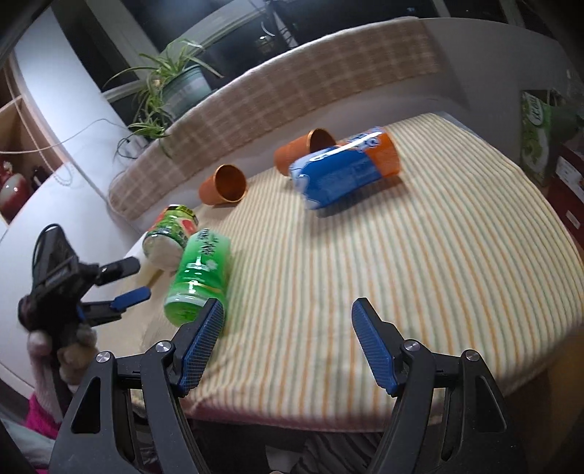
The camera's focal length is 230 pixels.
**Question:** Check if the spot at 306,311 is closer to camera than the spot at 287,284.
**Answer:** Yes

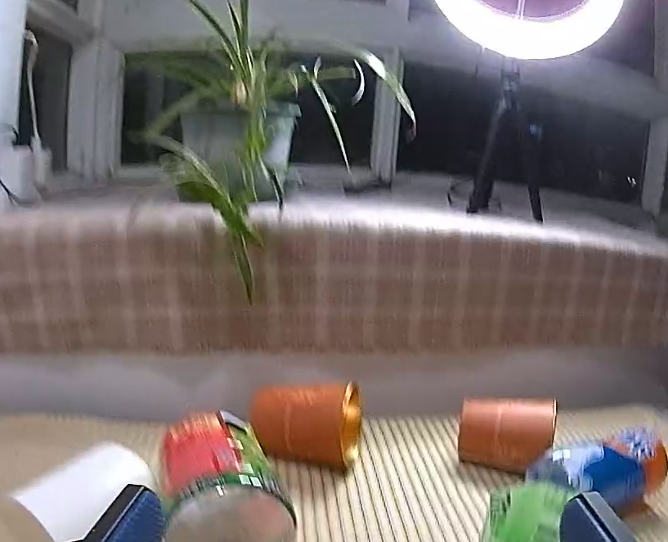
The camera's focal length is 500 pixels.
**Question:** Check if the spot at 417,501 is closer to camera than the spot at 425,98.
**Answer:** Yes

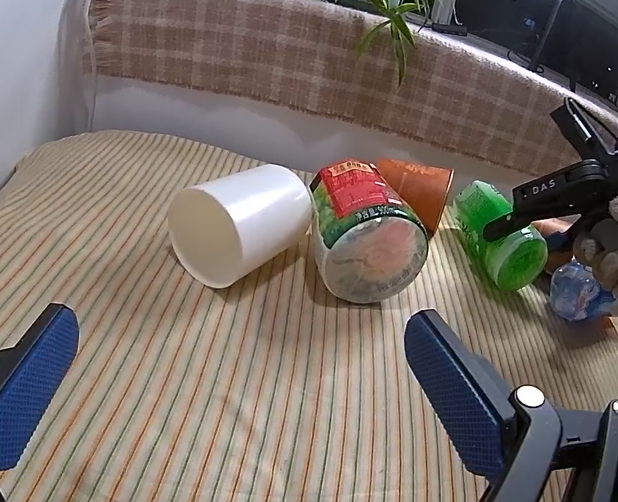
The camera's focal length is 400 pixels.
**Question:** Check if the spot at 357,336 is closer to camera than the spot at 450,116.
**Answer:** Yes

